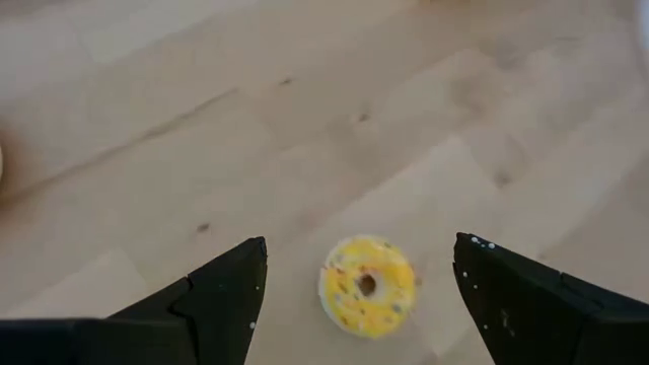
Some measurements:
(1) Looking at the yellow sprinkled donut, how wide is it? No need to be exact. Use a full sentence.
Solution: From the image, the width of the yellow sprinkled donut is estimated at 50 mm.
